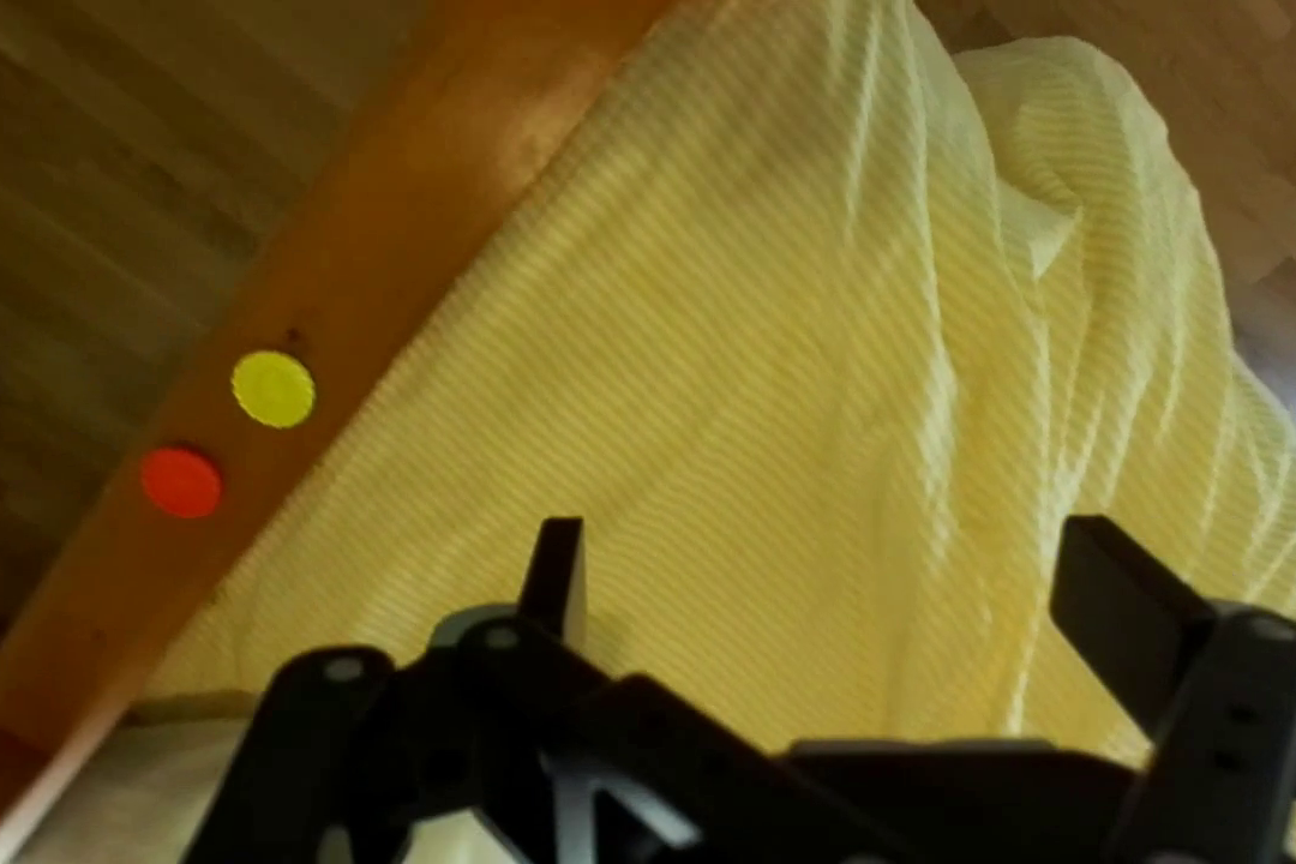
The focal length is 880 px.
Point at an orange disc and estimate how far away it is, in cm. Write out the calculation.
Position in the image: (179, 475)
Edge pixels: (142, 482), (222, 482)
Span in pixels = 222 - 142 = 80 px
Real span ≈ 3.5 cm
Depth = focal length * real span / span in pixels = 880 * 3.5 / 80 = 38.5 cm
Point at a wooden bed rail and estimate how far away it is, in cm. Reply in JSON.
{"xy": [467, 121], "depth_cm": 32.1}
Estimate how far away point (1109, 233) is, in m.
0.495
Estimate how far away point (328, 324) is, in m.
0.357
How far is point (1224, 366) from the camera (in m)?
0.505
